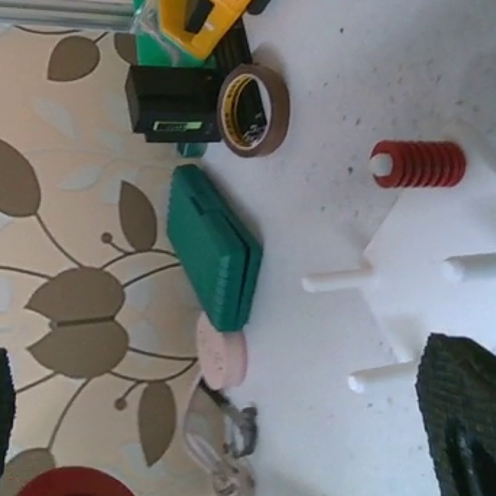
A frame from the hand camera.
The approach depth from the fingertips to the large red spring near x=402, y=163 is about 233 millimetres.
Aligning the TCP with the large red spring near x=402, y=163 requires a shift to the right.
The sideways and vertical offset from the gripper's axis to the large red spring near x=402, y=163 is 115 millimetres right and 72 millimetres down.
